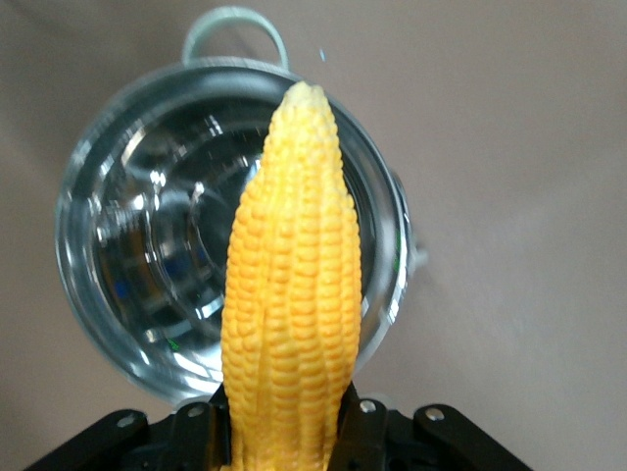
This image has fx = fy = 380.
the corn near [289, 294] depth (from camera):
10.8 centimeters
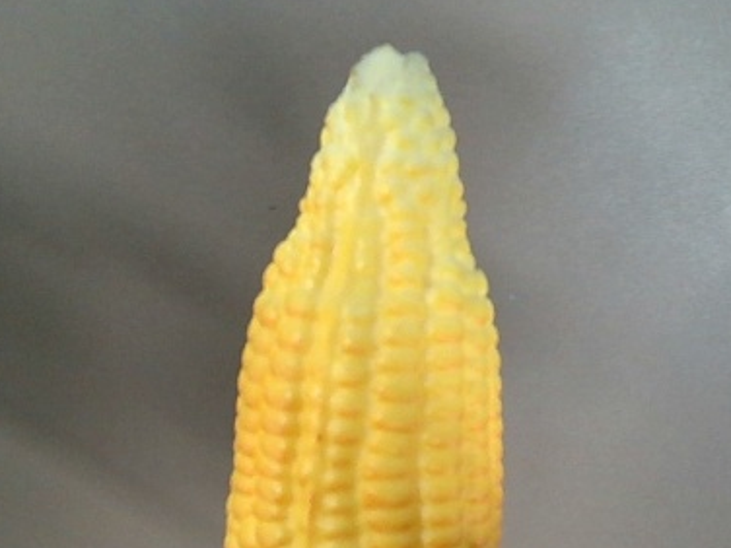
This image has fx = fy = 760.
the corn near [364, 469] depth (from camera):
10.7 centimeters
